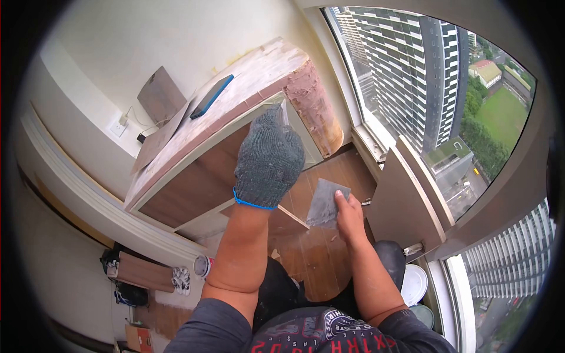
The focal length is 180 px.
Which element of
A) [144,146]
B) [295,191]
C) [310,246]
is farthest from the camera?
[295,191]

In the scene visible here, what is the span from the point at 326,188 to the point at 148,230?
1.231m

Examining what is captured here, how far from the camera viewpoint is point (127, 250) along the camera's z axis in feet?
3.530

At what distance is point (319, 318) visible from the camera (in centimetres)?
28.0

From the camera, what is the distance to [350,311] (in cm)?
38.2

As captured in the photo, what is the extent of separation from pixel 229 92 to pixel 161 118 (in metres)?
0.534

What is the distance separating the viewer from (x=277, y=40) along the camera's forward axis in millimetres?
517

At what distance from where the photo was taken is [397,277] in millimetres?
347

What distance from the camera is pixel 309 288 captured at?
826 millimetres

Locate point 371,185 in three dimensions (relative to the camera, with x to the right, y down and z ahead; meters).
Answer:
(0.502, 0.045, 0.974)

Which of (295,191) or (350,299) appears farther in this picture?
(295,191)

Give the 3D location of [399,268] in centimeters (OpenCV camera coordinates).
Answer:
(29.7, 23.8, 35.9)

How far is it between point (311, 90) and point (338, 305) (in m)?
0.556

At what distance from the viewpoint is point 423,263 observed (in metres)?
0.479

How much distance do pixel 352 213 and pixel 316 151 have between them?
0.177 metres

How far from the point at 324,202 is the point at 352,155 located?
800 millimetres

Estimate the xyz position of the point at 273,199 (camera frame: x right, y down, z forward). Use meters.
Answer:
(-0.016, 0.026, 0.228)

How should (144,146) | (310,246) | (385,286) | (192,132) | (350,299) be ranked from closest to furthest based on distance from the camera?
(385,286), (192,132), (350,299), (144,146), (310,246)

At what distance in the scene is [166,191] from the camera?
452 mm

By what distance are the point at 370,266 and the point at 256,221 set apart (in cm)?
27.6

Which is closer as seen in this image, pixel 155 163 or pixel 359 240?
pixel 359 240

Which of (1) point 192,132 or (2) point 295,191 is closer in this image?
(1) point 192,132

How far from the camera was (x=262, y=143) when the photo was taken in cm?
22.3
